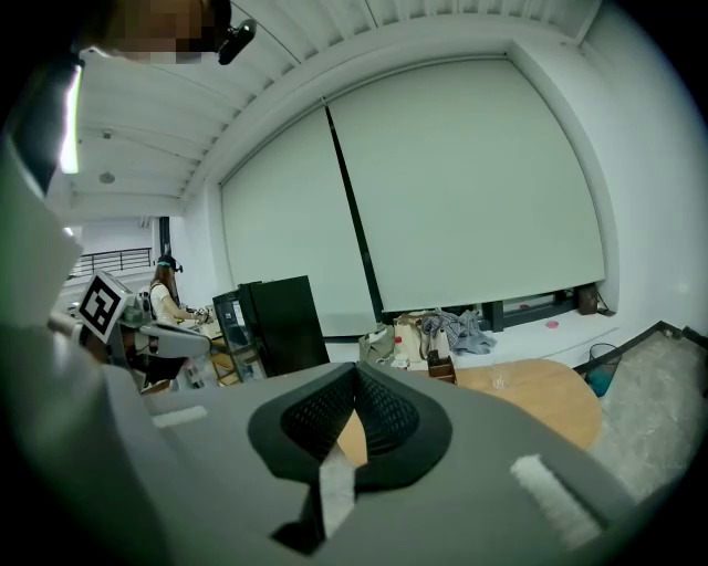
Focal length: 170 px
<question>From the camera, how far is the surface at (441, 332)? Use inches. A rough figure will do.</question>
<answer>Roughly 31 inches.</answer>
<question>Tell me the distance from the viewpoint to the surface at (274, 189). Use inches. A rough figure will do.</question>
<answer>Close to 53 inches.</answer>
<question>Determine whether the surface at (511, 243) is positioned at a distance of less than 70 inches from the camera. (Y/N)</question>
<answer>Y</answer>
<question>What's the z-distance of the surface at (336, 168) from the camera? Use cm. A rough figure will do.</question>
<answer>I'd estimate 113 centimetres.</answer>
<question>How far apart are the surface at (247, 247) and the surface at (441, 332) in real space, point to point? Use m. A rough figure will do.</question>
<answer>I get 1.89 metres.</answer>
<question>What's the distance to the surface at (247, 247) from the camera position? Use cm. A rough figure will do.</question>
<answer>Close to 156 centimetres.</answer>
